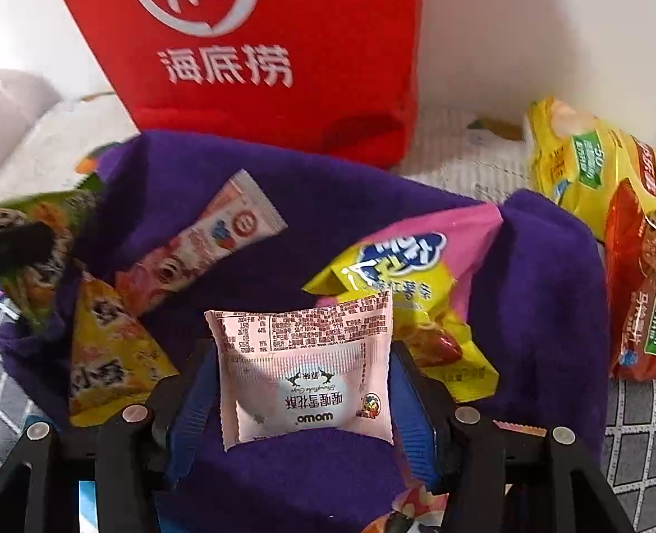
**How far away from the viewer does the tall red paper bag seen at (x=239, y=17) sit, in millimetres? Digits only.**
140

**Is it the yellow packet seen at (x=109, y=359) or the long pink-white packet seen at (x=200, y=241) that's farther from the camera?**
long pink-white packet

**Guess how far the pale pink packet seen at (x=306, y=376) is from the lens. Answer in millimetres. Digits only.**
107

**Could you tell me how far apart the yellow packet seen at (x=109, y=359) and the long pink-white packet seen at (x=200, y=241) really are, in millimetres? Digits only.**
80

**What's the distance from my viewpoint to the purple cloth seen at (x=547, y=281), in millimetres? Digits only.**
162

**At what distance from the camera does the yellow-pink packet seen at (x=407, y=281) appear, in millimetres? Digits only.**
127

